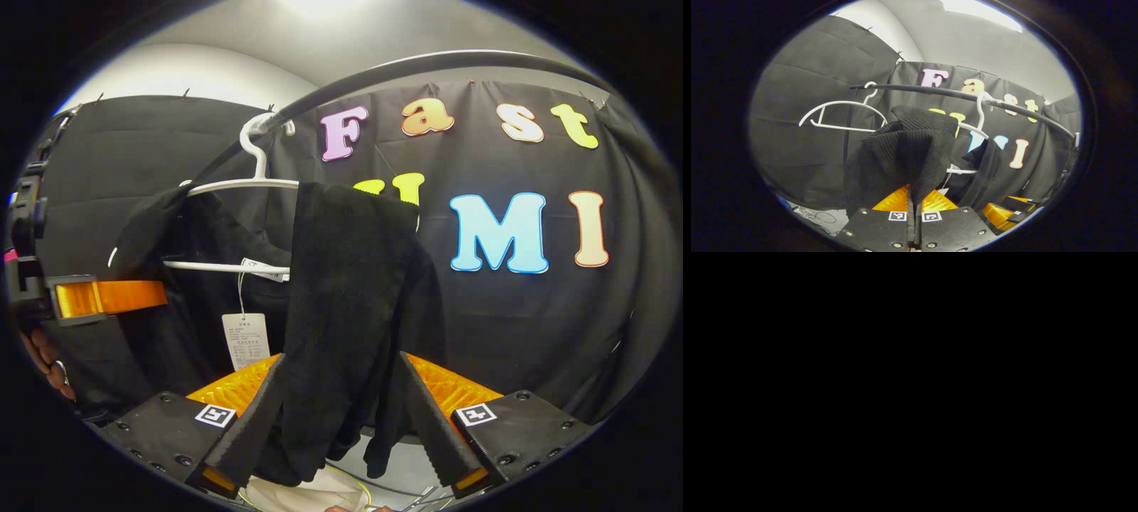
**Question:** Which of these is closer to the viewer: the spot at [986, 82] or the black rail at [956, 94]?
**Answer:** the black rail at [956, 94]

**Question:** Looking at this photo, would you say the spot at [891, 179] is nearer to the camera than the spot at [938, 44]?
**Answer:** yes

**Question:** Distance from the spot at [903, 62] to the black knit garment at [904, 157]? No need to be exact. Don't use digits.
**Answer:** one thousand five hundred eight millimetres

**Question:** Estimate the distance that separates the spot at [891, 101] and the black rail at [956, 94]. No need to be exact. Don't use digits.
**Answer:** nine hundred fifty millimetres

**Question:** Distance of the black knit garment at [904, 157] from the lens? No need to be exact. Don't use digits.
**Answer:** one hundred twenty-four millimetres

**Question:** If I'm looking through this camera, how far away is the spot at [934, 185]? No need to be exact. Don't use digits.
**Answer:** one hundred millimetres

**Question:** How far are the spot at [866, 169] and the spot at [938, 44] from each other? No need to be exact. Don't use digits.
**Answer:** two thousand nine hundred ninety-six millimetres

